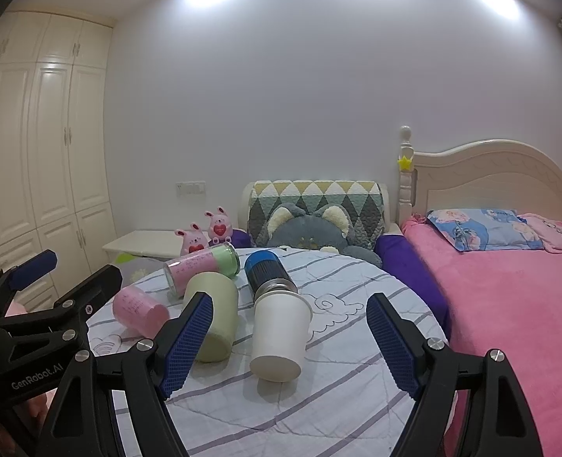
Prompt: How far is the spot at (259, 245) from where the picture was taken?
Response: about 1162 millimeters

Prompt: I want to know how far the spot at (223, 71) is from the camera.
Response: about 1191 millimeters

Prompt: Please report the distance between the lens and the spot at (92, 323).
Response: about 290 millimeters

Prompt: What's the difference between how far the spot at (378, 129) is and how far the spot at (155, 421) is from the camera?
Response: about 1067 millimeters

Prompt: The spot at (96, 345) is how far from the camera?
Response: about 245 millimeters

Prompt: Along the viewing direction, how far away is the spot at (288, 232)?
Response: about 1036 millimeters

